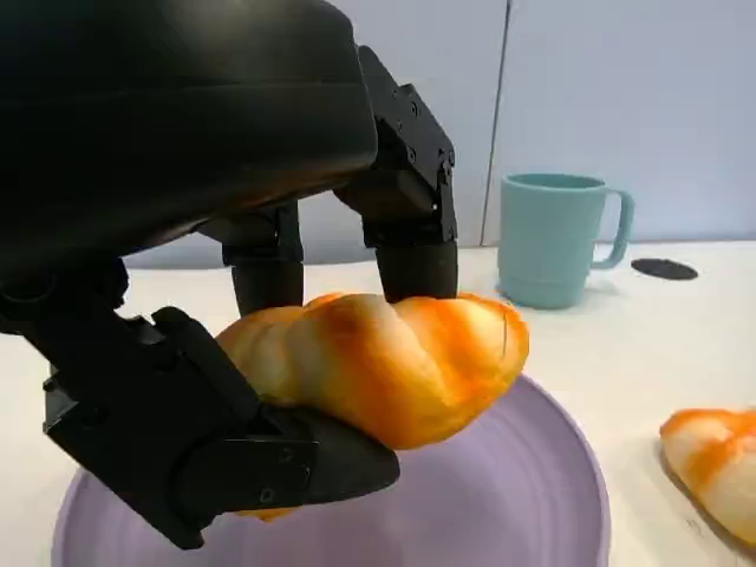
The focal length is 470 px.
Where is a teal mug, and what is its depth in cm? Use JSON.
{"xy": [552, 212], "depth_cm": 32.1}
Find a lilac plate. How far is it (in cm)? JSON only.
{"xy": [510, 493], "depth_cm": 18.6}
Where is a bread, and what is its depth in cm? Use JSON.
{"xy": [710, 443], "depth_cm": 18.6}
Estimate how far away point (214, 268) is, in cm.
45.1
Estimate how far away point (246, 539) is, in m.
0.166
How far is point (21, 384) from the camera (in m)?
0.256
